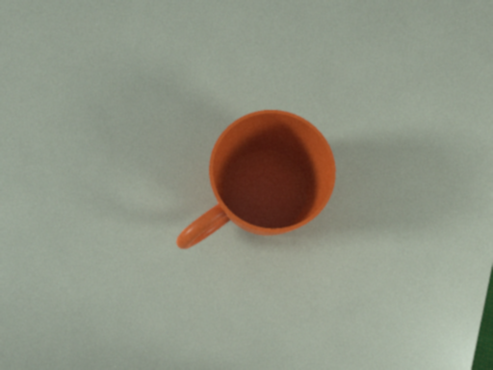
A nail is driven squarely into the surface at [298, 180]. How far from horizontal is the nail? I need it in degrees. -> approx. 90°
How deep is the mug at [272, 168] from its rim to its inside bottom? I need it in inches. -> approx. 3 in
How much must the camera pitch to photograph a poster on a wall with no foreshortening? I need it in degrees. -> approx. 78°
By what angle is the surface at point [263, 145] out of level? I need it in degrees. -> approx. 83°
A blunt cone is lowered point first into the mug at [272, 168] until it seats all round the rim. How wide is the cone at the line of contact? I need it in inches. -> approx. 3 in
